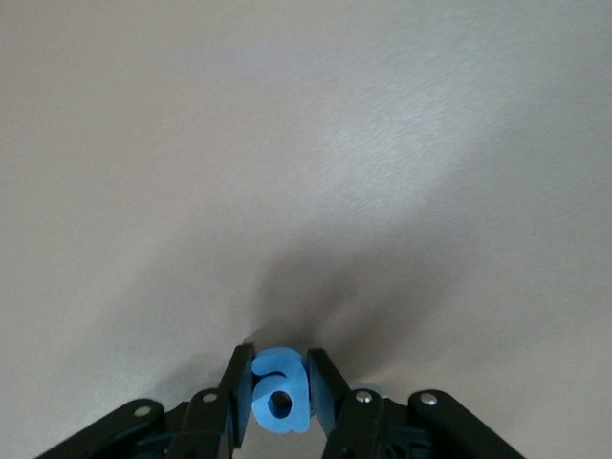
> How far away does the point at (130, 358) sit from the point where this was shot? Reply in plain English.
Approximately 15.9 cm.
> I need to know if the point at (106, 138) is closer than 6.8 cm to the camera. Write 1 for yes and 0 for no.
0
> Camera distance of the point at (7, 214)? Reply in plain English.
16.2 cm.
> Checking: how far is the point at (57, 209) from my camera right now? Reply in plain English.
I'd estimate 16.0 cm.
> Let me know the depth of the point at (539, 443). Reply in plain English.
It's roughly 14.6 cm from the lens.
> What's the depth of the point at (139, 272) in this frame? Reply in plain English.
The depth is 15.8 cm.
